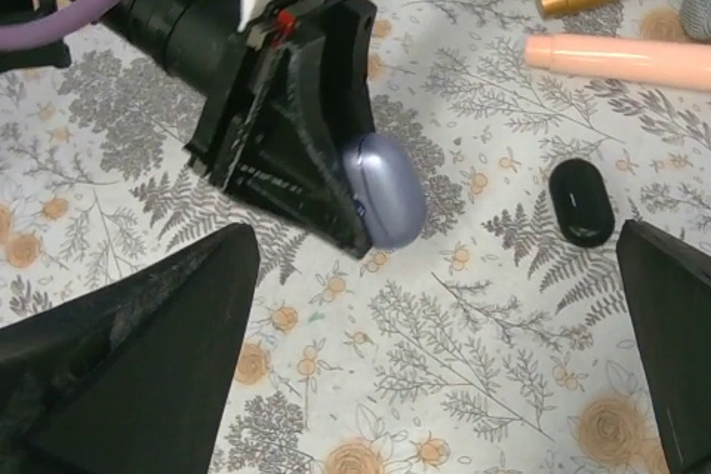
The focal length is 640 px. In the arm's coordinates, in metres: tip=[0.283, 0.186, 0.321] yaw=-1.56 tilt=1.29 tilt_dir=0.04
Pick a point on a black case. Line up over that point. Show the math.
Black case: pixel (581, 200)
Where the gripper would land: (487, 371)
Error right in the picture ≈ 0.070 m
Error up in the picture ≈ 0.112 m
Picture right, in the arm's axes = (cos(yaw), sin(yaw)) = (cos(-1.56), sin(-1.56)) = (0.011, -1.000)
Picture up, in the arm's axes = (-sin(yaw), cos(yaw)) = (1.000, 0.011)
Move = error right · picture right + error up · picture up = 0.070 · (0.011, -1.000) + 0.112 · (1.000, 0.011) = (0.113, -0.069) m
Target = tip + move = (0.283, 0.186) + (0.113, -0.069) = (0.396, 0.117) m
Length of the move = √(0.113² + (-0.069)²) = 0.132 m
Lined up before the move (within 0.02 m)? 0.132 ≥ 0.02, so no
